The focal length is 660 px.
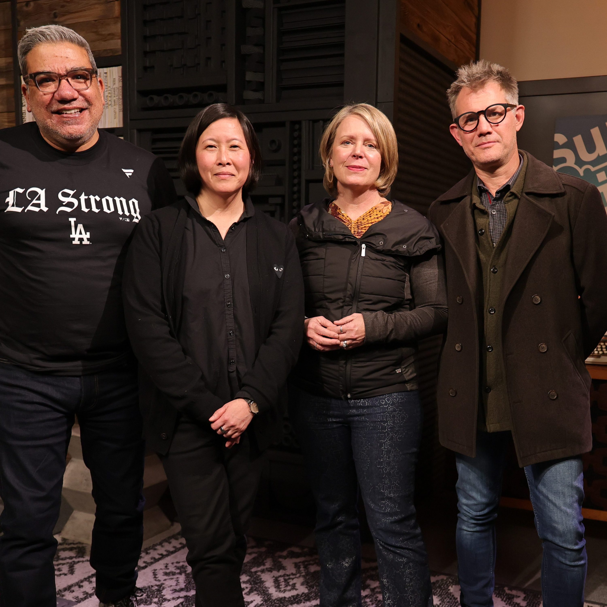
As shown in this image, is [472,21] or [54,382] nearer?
[54,382]

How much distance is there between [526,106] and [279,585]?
2880 millimetres

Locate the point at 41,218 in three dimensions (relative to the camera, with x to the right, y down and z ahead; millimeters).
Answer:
(-791, -257, 1989)

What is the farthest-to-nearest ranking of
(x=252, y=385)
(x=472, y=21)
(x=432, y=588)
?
1. (x=472, y=21)
2. (x=432, y=588)
3. (x=252, y=385)

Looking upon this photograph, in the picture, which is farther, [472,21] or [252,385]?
[472,21]

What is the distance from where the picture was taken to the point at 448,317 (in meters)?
2.08

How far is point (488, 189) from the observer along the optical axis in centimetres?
204

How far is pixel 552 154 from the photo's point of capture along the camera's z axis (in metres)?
3.71

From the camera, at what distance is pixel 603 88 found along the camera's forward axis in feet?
11.6

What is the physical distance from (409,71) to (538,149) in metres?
1.08

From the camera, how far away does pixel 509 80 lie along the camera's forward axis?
1965 millimetres

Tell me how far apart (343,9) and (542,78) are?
55.1 inches

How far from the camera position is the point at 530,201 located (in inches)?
76.6

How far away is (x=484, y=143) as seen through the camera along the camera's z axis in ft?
6.39

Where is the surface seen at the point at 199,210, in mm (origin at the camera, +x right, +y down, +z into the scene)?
(-314, -278, 1983)

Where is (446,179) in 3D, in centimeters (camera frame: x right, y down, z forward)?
(79, -69, 365)

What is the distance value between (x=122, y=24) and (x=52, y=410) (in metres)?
2.23

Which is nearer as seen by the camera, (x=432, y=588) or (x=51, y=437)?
(x=51, y=437)

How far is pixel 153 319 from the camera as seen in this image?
6.13 ft

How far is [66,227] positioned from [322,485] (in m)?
1.15

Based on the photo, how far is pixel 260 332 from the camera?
6.43 ft

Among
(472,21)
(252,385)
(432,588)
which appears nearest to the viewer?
(252,385)

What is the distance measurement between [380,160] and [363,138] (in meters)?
0.09
